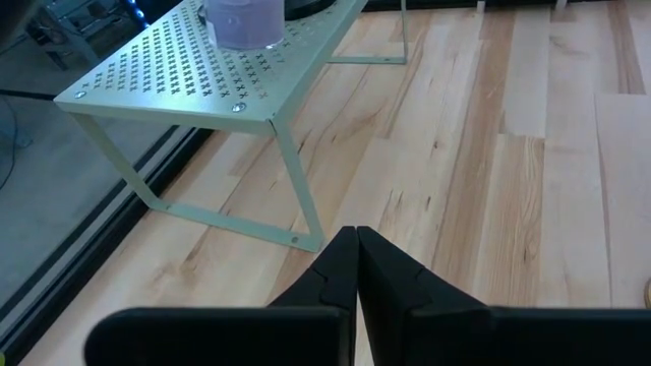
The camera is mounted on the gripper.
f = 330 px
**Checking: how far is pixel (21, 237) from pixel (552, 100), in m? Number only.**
2.268

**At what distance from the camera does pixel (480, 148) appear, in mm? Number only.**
343

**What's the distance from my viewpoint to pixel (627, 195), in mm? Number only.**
276

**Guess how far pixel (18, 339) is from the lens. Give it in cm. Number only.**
29.9

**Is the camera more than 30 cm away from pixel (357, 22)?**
Yes

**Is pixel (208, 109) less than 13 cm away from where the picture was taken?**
No

